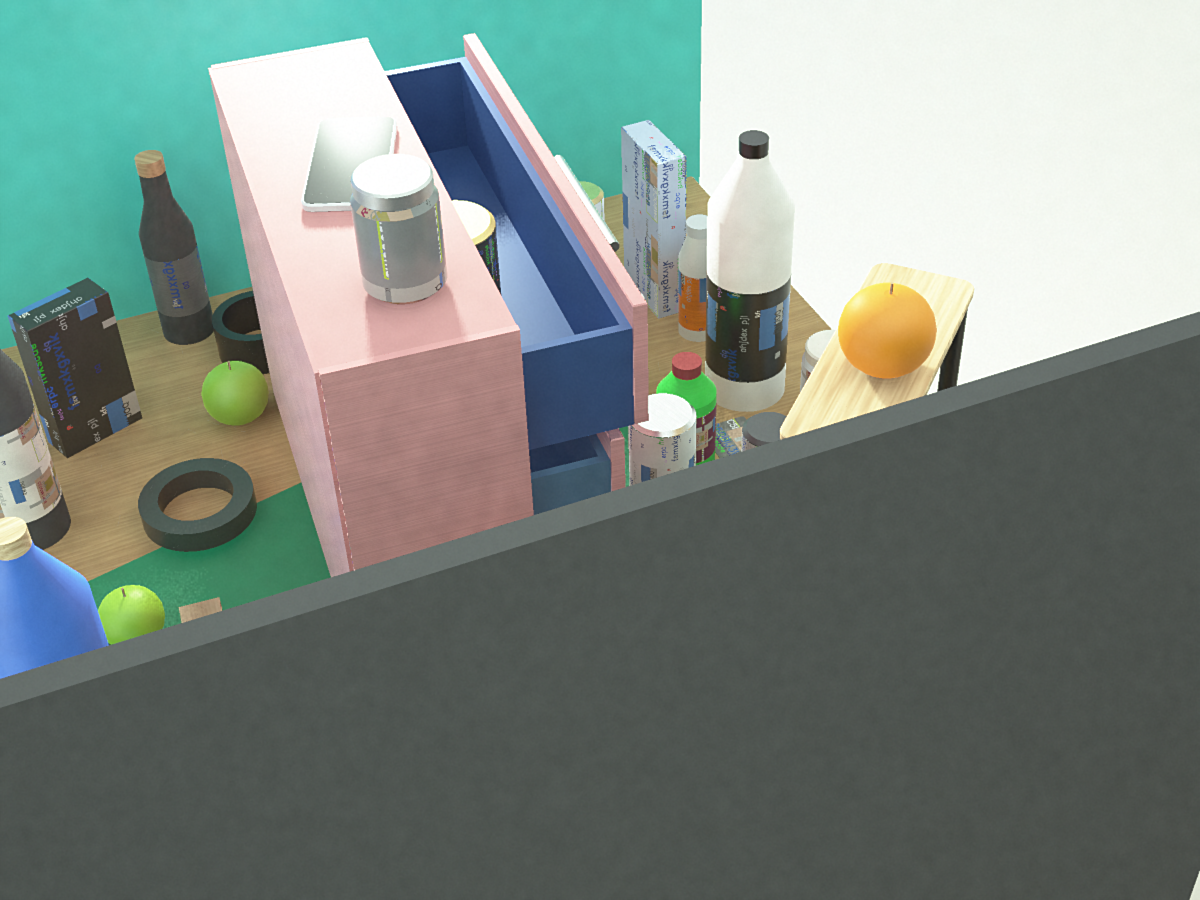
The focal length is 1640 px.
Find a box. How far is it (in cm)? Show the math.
Pixel: (653, 213)
Edge pixels: (653, 124), (657, 317)
Size in pixels = sqrt((657 - 653)^2 + (317 - 124)^2) = 193 px
Actual size: about 22.2 cm
Depth = focal length * actual size / size in pixels = 1640 * 22.2 / 193 = 188.6 cm
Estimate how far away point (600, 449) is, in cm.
137.0
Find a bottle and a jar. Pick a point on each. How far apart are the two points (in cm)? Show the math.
Bottle: at (749, 280), depth: about 166.2 cm
Jar: at (398, 229), depth: about 120.8 cm
Difference in the image plane: about 30.1 cm
Depth difference = 166.2 - 120.8 = 45.4 cm
Total distance = sqrt(difference in the image plane^2 + depth difference^2) = sqrt(30.1^2 + 45.4^2) = 54.5 cm
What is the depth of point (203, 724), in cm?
88.2
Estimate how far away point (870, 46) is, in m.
4.03
